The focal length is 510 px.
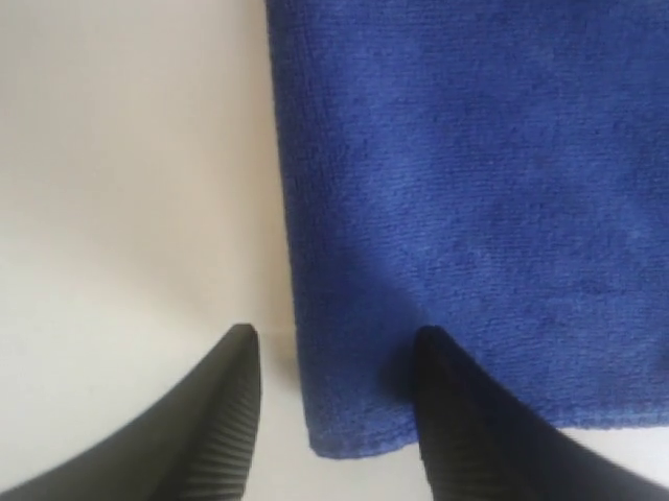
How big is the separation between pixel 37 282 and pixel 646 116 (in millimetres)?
152

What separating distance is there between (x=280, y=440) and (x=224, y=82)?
0.308 ft

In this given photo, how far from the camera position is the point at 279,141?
116 millimetres

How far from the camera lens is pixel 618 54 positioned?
118mm

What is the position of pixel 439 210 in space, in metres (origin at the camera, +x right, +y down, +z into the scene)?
(0.025, -0.004, 0.119)

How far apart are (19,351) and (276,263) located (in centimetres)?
7.1

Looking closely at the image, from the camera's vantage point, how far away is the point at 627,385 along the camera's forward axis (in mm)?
126

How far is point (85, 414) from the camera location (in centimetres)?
13.8

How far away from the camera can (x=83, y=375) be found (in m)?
0.135

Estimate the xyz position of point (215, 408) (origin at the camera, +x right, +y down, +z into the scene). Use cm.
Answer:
(-1.9, 2.9, 8.2)

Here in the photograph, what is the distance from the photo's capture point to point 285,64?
112 millimetres

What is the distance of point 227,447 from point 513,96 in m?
0.095

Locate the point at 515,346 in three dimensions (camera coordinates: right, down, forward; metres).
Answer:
(0.044, 0.028, 0.124)

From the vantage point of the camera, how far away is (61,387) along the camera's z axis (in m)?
0.136

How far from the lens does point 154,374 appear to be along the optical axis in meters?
0.135

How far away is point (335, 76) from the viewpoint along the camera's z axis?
0.362ft

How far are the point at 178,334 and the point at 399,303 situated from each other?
0.191 feet

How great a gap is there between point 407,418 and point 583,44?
0.094 metres
